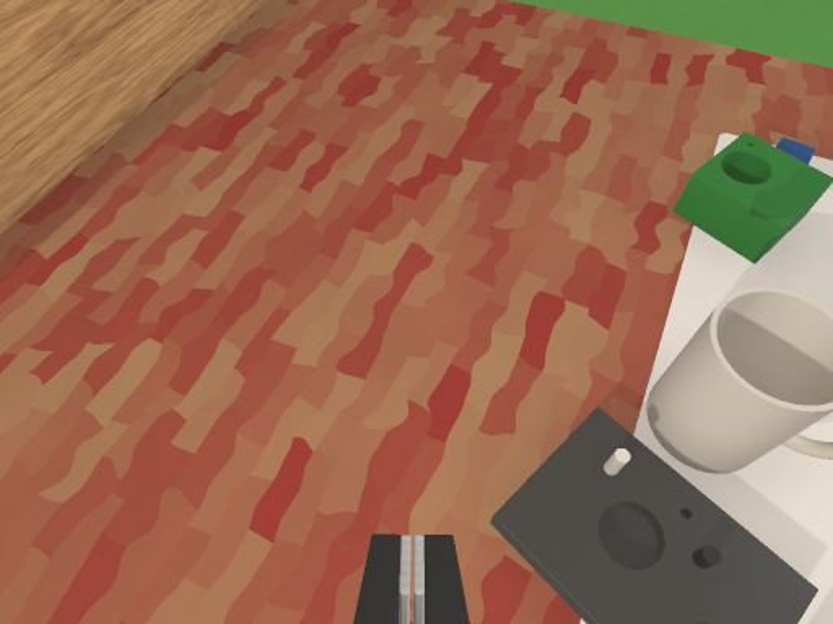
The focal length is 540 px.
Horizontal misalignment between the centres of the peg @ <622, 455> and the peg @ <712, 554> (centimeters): 6.3
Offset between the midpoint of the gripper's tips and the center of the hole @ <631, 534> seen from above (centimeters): 12.3
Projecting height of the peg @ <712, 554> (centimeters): 1.3
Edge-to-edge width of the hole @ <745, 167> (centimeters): 3.7
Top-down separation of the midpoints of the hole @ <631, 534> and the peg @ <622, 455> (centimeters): 3.7
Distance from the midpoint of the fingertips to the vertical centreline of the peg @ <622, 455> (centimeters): 13.7
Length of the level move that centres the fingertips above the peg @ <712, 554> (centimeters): 15.3
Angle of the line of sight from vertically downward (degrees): 33
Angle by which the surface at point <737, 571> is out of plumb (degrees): 90
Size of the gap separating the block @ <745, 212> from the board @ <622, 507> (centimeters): 19.6
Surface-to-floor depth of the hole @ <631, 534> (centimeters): 1.2
